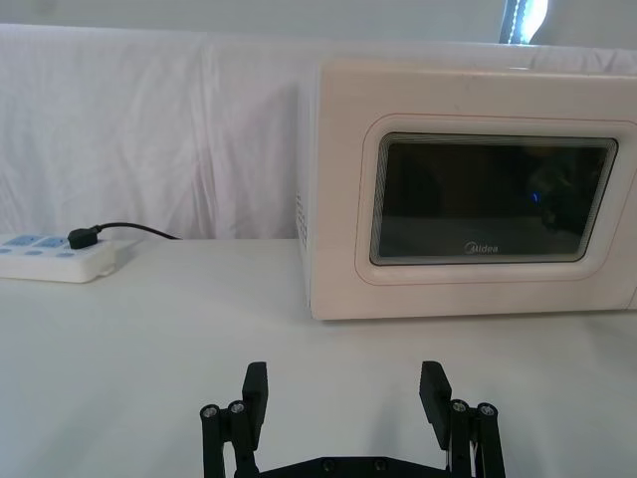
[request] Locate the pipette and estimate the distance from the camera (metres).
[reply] Not in frame.
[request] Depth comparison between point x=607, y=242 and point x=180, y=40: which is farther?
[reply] Point x=180, y=40.
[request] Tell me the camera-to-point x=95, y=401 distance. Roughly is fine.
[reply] 0.30 m.
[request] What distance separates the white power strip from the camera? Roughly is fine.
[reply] 0.46 m.
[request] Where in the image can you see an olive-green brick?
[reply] Not in view.
